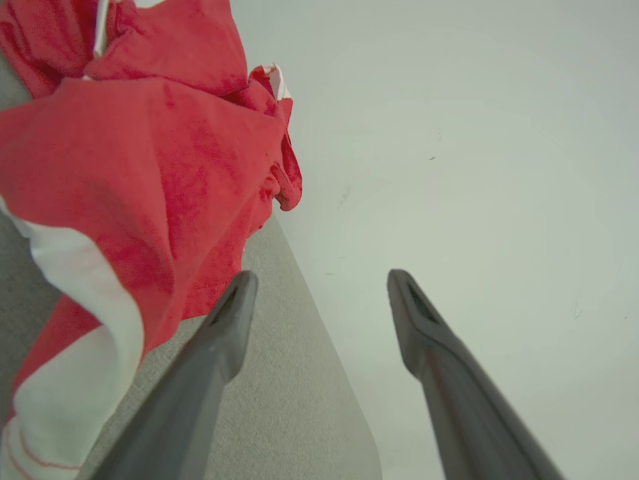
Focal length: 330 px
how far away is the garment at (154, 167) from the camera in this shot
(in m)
About 0.123 m

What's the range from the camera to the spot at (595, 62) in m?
About 0.497 m

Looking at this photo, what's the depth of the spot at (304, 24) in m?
About 0.491 m

